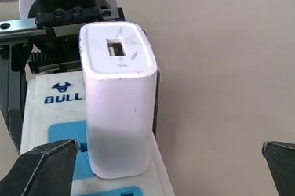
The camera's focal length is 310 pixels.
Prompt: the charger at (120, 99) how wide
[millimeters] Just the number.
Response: 26

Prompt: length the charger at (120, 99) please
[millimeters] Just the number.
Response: 65

